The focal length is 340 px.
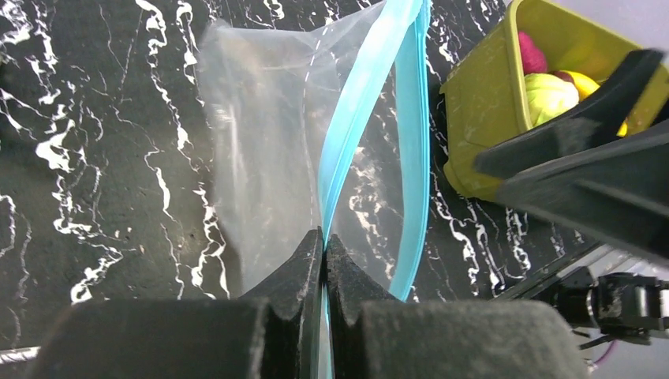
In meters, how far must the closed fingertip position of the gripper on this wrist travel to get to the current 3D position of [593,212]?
0.138

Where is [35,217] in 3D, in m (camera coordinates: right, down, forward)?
(-0.286, 0.024, 0.328)

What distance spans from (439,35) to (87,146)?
23.05 inches

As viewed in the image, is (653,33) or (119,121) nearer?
(119,121)

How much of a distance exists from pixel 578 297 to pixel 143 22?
720mm

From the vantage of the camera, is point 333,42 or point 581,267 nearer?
point 333,42

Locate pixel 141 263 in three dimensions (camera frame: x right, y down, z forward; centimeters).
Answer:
(-19.4, 7.3, 35.2)

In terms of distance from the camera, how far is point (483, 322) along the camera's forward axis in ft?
0.107

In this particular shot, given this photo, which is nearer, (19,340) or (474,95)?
(19,340)

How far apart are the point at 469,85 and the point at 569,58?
0.741 ft

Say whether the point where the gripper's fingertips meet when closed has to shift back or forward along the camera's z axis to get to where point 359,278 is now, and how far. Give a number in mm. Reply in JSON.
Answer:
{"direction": "back", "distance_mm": 60}

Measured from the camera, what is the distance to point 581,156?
0.162m

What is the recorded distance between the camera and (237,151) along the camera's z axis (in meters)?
0.422

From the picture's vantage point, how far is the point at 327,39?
51.3 centimetres

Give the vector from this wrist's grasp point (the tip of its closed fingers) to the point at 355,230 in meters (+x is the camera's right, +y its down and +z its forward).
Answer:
(0.038, 0.031, 0.305)

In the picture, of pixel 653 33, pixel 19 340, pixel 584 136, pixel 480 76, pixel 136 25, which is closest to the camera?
pixel 584 136

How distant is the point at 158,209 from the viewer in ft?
1.219

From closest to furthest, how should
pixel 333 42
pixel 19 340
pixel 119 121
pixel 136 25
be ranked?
pixel 19 340, pixel 119 121, pixel 136 25, pixel 333 42

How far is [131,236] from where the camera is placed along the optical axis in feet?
1.164

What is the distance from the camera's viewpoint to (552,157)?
8.86 inches

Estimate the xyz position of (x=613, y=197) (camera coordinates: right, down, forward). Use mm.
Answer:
(141, 2, 166)

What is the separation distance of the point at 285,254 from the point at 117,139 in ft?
0.747

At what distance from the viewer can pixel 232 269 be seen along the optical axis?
1.259 feet

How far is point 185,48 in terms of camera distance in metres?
0.431

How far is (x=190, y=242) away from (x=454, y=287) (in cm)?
36.2

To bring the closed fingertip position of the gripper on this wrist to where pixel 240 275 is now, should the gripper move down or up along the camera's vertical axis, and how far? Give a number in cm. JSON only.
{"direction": "down", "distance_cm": 7.4}

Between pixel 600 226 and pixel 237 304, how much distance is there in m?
0.200
